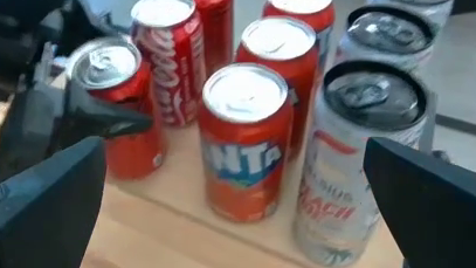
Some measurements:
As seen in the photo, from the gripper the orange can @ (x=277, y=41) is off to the right.
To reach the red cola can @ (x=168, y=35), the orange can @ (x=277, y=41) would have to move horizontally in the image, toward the left.
